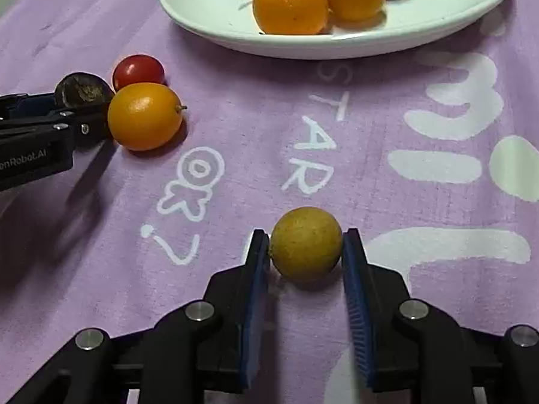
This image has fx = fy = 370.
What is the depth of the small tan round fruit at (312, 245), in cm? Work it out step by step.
Actual size: about 2.2 cm
Endpoints: (270, 245), (341, 245)
Size in the image = 341 - 270 = 71 px
Depth = focal length * actual size / size in the image = 370 * 2.2 / 71 = 11.5 cm
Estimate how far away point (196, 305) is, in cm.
7.7
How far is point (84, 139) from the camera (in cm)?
19.1
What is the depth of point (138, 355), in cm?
6.5
